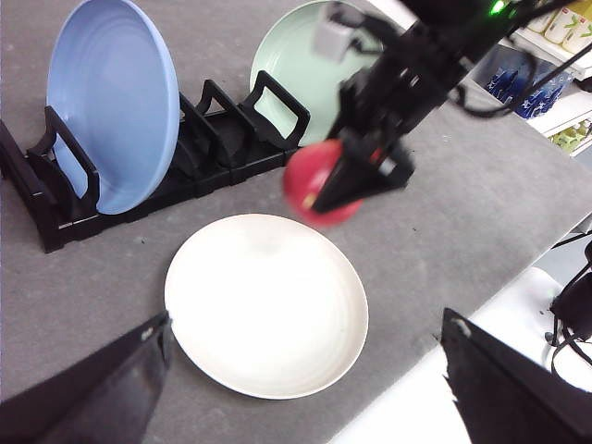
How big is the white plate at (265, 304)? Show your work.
True size ≈ 20.0 cm
Opposite edges: (166, 306), (366, 306)
Apparent size = 366 - 166 = 200 px
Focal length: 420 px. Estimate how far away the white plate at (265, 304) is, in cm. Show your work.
Depth = focal length × true size / apparent size = 420 × 20.0 / 200 = 42.0 cm
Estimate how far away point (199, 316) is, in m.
0.40
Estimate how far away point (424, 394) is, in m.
0.43
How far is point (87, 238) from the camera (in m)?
0.42
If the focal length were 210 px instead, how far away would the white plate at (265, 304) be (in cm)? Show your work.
Depth = focal length × true size / apparent size = 210 × 20.0 / 200 = 21.0 cm
